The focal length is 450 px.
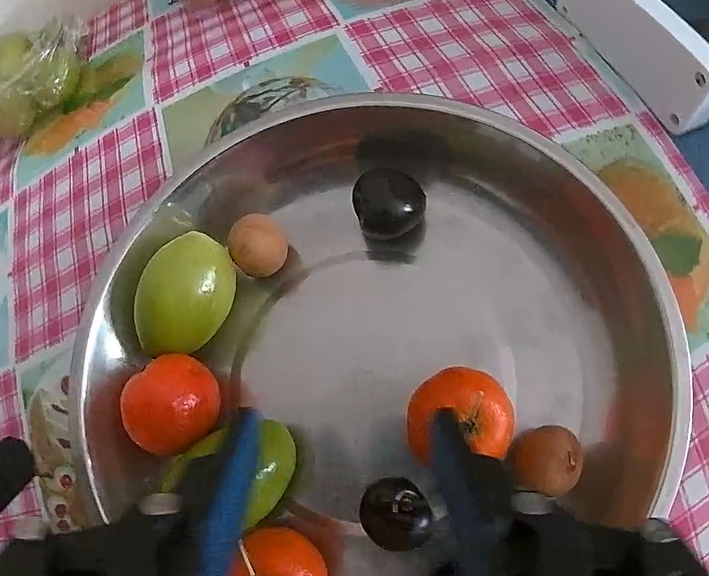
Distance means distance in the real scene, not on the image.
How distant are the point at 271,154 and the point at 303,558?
0.163 meters

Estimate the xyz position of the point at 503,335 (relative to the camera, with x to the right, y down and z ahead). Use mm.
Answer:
(60, 18, 171)

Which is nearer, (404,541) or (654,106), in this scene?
(404,541)

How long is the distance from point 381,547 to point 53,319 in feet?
0.668

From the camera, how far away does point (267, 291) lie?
19.3 centimetres

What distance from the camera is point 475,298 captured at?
0.179 meters

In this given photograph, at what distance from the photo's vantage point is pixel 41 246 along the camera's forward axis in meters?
0.225

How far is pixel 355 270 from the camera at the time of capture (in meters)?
0.191

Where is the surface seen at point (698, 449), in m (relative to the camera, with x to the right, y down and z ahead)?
(0.147, 0.067, 0.140)

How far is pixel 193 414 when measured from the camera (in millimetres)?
150

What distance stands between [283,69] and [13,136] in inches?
8.92

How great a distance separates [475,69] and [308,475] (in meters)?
0.219

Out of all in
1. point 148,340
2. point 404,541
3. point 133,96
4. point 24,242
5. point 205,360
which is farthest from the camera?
point 133,96

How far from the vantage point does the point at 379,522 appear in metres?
0.137

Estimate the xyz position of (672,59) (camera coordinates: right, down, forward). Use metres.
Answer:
(0.167, -0.121, 0.168)

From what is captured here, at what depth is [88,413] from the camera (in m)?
0.154

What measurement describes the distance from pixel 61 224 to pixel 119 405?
13.3 cm

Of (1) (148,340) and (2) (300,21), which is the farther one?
(2) (300,21)

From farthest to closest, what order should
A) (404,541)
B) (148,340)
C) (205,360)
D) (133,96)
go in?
1. (133,96)
2. (205,360)
3. (148,340)
4. (404,541)

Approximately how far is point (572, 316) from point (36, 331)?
0.270 metres

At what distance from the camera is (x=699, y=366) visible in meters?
0.152

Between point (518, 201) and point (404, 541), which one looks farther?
point (518, 201)

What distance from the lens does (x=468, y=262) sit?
0.184 metres
